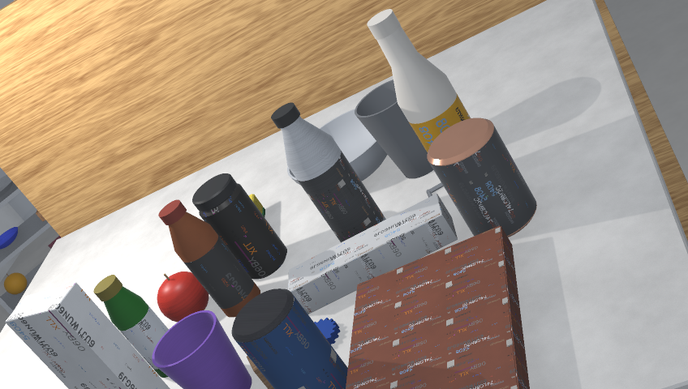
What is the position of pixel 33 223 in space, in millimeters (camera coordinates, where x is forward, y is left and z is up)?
(2855, 954, -89)

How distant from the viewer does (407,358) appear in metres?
0.83

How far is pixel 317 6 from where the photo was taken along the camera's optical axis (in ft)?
4.73

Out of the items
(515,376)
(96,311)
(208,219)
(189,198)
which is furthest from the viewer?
(189,198)

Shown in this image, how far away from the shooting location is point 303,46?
4.857 ft

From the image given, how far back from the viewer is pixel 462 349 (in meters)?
0.80

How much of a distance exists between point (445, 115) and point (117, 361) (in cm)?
42.8

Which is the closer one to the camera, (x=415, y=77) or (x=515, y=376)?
(x=515, y=376)

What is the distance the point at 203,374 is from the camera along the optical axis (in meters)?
0.93

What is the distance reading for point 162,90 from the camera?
1546 millimetres

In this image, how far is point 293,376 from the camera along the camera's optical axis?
2.731 ft

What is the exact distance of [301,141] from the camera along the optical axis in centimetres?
101.6

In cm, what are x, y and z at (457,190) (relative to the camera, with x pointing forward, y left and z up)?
(92.2, -11.3, 0.4)

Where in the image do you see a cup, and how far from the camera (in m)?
[393, 130], 1.105 m

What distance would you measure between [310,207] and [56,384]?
40.9 cm

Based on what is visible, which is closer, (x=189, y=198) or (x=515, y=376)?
(x=515, y=376)

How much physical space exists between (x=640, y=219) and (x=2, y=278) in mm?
3580

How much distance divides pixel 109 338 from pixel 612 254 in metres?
0.51
